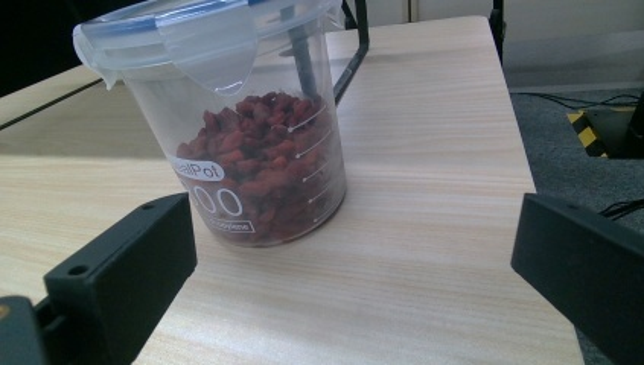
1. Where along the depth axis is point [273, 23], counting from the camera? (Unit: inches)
6
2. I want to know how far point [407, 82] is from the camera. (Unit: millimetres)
382
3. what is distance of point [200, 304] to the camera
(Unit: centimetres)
19
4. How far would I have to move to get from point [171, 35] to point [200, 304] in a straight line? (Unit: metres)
0.14
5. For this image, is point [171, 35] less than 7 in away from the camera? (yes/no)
yes
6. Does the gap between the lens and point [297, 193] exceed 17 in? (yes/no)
no
